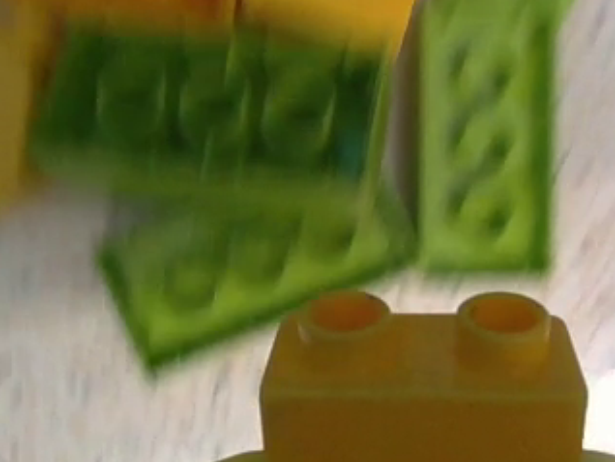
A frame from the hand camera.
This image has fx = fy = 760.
Need the closer of the loose legos at (277, 107) and the surface at (548, 169) to the camera.
loose legos at (277, 107)

How far is the loose legos at (277, 107) located from the surface at (548, 169)? [centimetres] Just the number.
6.7

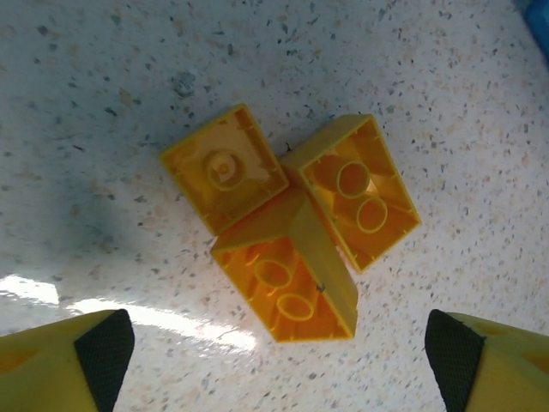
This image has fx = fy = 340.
Need the closer of the orange legos at (287, 227) and the surface at (308, 93) to the camera.
orange legos at (287, 227)

How far is the orange legos at (287, 227) located from the surface at (117, 188)? [centimetres] Just the number.
5.9

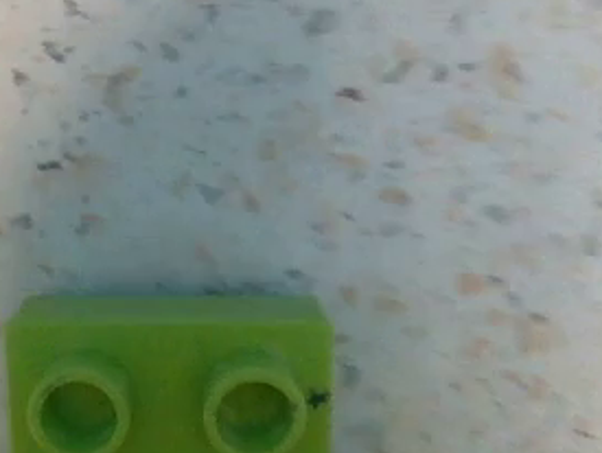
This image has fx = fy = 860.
How far is the surface at (88, 97) located from the surface at (174, 300)? [centimetres] Just the number.
2.4

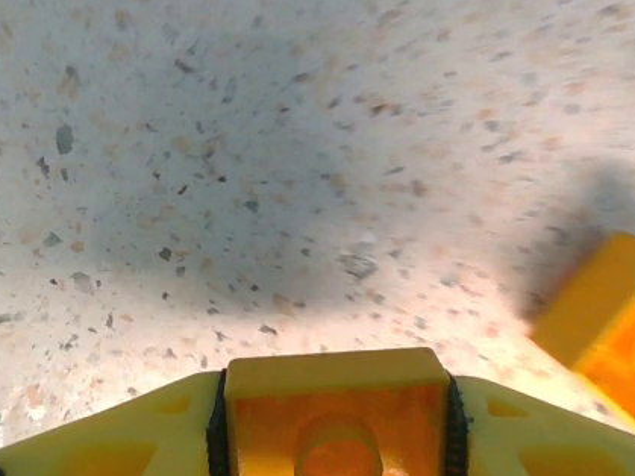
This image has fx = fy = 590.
How far is the orange lego at (334, 467) located from the surface at (120, 296)? [centimetres] Just the number.
6.2

